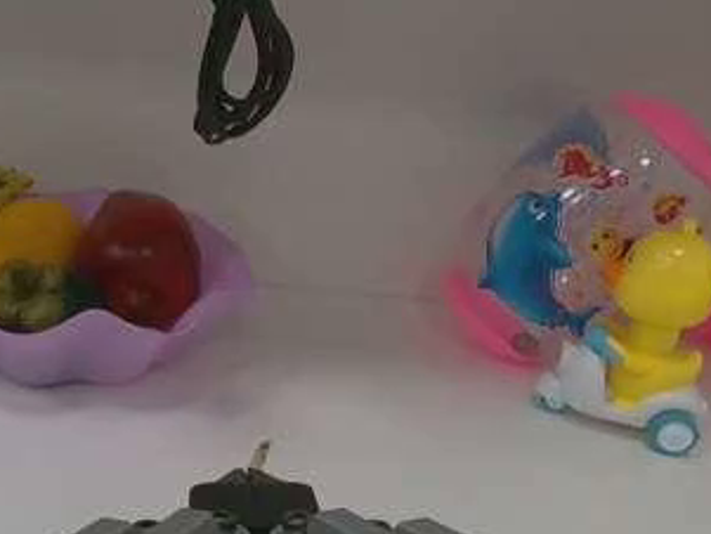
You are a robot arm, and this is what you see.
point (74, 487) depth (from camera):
393 mm
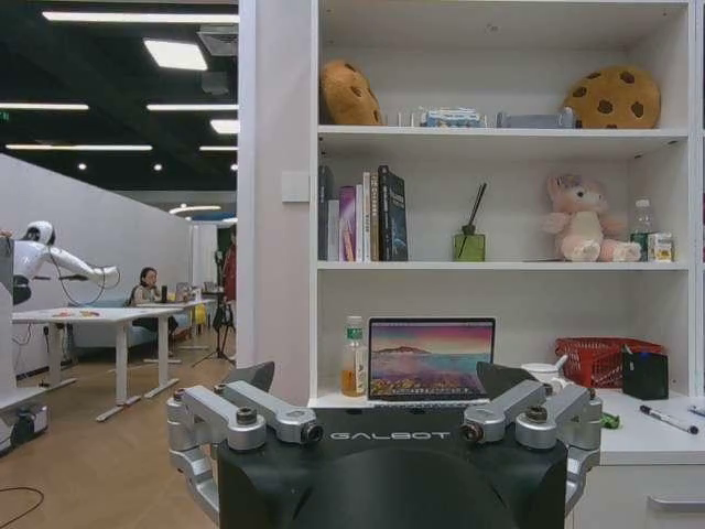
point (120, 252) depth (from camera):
5773 mm
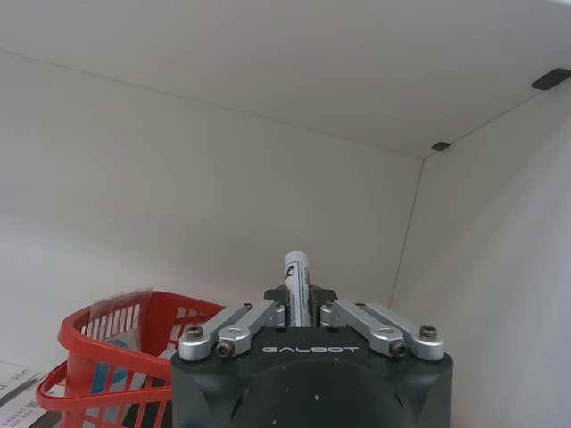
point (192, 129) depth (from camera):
391 mm
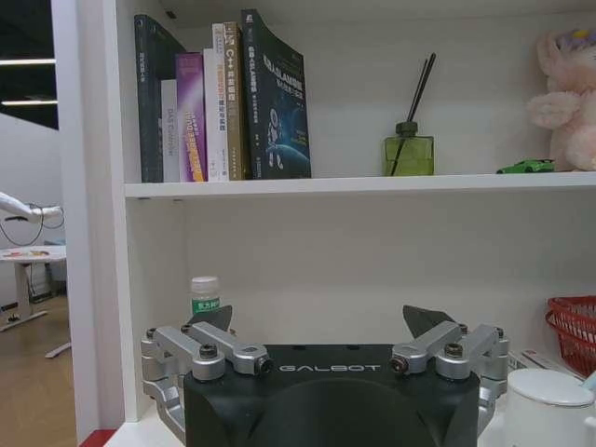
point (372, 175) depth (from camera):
724 mm
